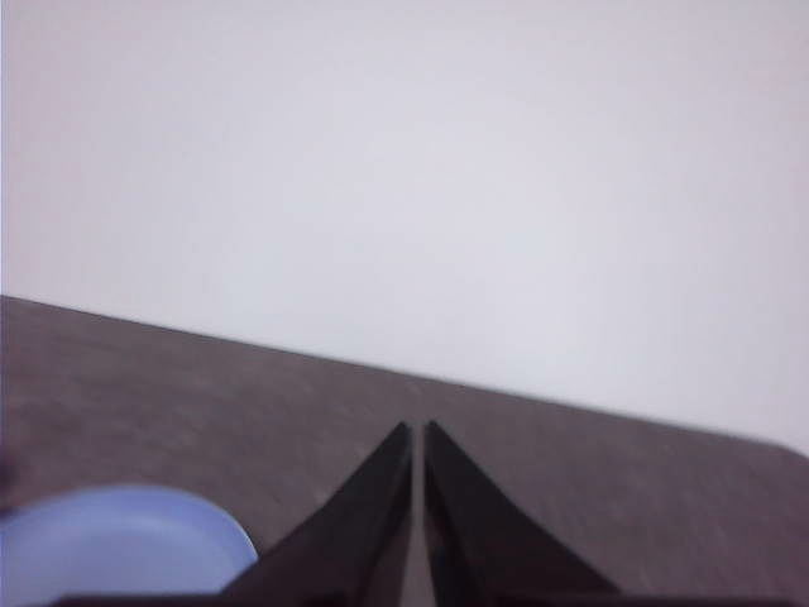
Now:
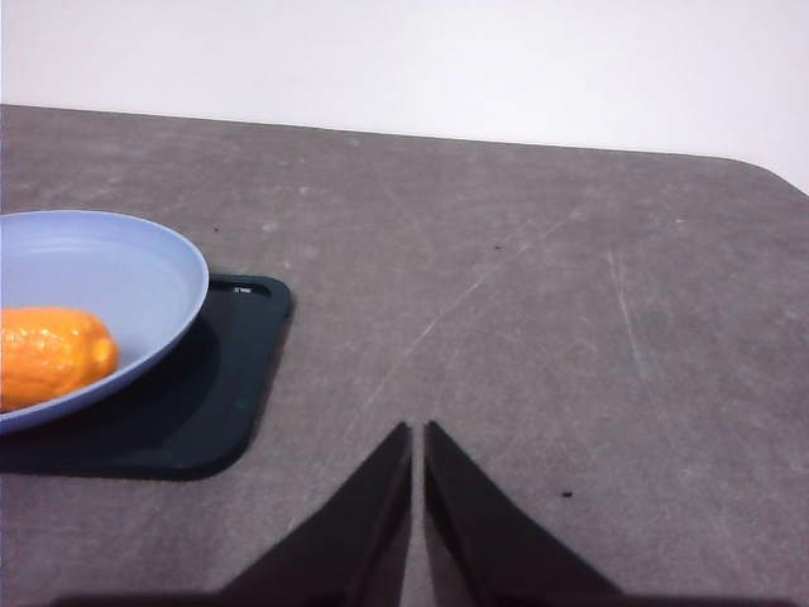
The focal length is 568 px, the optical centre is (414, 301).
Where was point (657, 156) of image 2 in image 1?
[708, 429]
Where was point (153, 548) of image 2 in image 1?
out of view
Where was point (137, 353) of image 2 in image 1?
out of view
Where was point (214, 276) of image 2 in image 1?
hidden
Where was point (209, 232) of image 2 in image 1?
[270, 500]
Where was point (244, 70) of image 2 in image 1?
[328, 314]
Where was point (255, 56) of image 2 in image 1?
[339, 304]
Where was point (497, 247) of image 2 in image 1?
hidden
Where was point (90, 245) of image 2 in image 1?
[167, 524]
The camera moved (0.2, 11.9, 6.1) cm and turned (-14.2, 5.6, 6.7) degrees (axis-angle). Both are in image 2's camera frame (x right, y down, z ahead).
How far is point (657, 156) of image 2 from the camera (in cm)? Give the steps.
Same point in image 1: (708, 429)
Lens distortion: small
With the camera's turn undone = (708, 429) rotated by (14.2, -5.6, -6.7) degrees = (641, 254)
Parallax in y = 254 - 156 = 98 px
Pixels from centre = 254 - 301 = -47 px
Depth = (focal length × move down - pixels from centre × move ahead) / parallax = (568 × 11.9 - (-47) × 6.1) / 98 = (6759.2 - (-286.7)) / 98 = 7045.9 / 98 = 71.9 cm
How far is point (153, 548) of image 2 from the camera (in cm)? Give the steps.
Same point in image 1: out of view, so can't triangulate
Depth ≈ 22.9 cm
